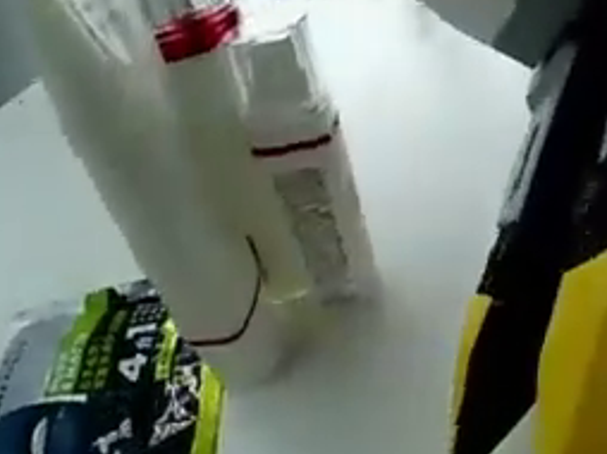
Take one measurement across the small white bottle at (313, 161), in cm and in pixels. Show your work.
Real span ~ 2.9 cm
Edges: (266, 173), (347, 153)
Span in the image = sqrt((347 - 266)**2 + (173 - 153)**2) = 83 px
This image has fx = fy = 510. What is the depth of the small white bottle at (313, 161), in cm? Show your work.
Depth = focal length * real span / span in the image = 510 * 2.9 / 83 = 17.8 cm
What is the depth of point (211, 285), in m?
0.16
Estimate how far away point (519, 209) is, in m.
0.13
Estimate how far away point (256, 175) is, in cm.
17.2
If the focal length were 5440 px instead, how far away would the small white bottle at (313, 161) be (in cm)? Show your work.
Depth = focal length * real span / span in the image = 5440 * 2.9 / 83 = 190.1 cm
